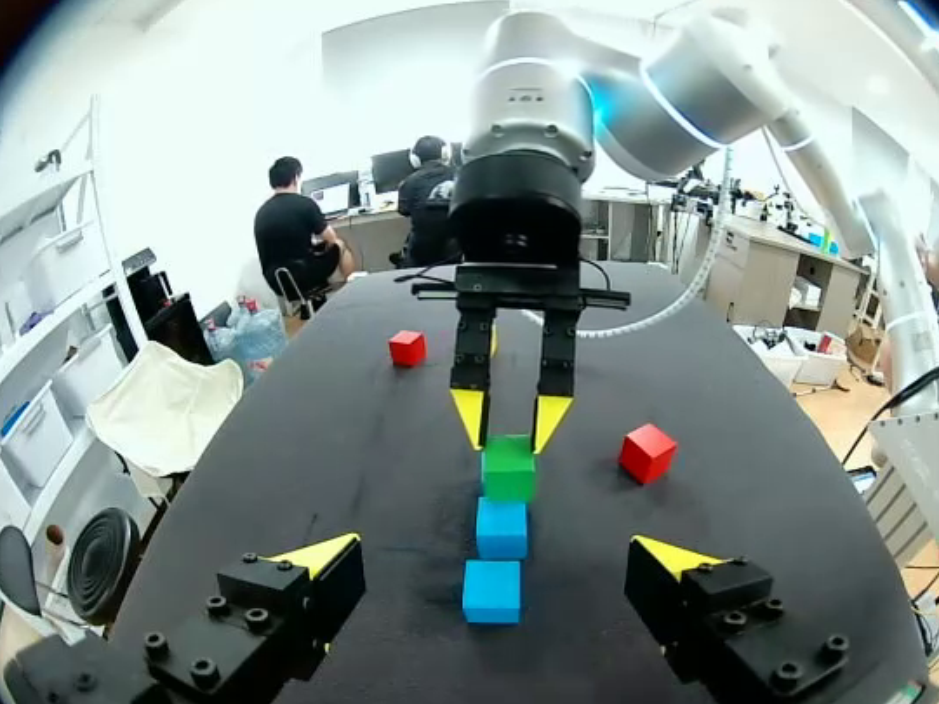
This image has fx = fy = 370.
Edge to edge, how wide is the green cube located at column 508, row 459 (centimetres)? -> Close to 3.0 centimetres.
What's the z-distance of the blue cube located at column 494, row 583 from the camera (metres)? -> Depth: 0.183 metres.
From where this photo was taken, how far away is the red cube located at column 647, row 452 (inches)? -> Approximately 9.9 inches.
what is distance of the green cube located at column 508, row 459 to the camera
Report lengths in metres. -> The green cube located at column 508, row 459 sits about 0.216 metres away.
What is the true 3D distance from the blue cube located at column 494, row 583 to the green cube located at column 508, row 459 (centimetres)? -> I get 7.3 centimetres.
